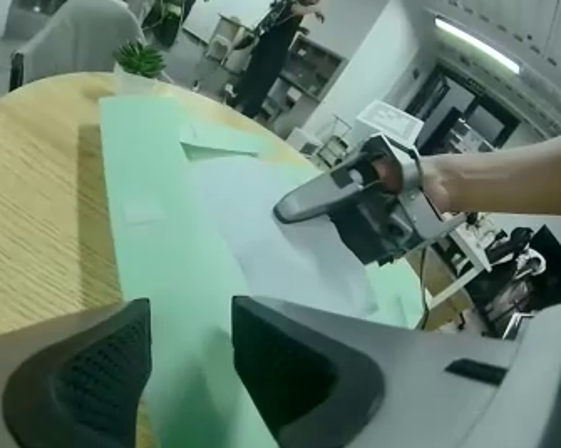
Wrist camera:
how much deeper in the frame is the spot at pixel <344, 69> than the spot at pixel <71, 82>
In cm, please. Approx. 280.0 centimeters.
how much deeper in the frame is the spot at pixel <201, 39> than the spot at pixel <87, 239>
In cm, please. Approx. 390.0 centimeters.
how much deeper in the frame is the spot at pixel <168, 112> than the spot at pixel <51, 254>
In cm, please. Approx. 11.0 centimeters.
How far is the spot at pixel <54, 122> from where the picture was taken, in cm? Approx. 16.4 centimeters.
Distance, the spot at pixel <71, 82> to the spot at pixel <344, 69>, in cm? Approx. 349.9 centimeters.
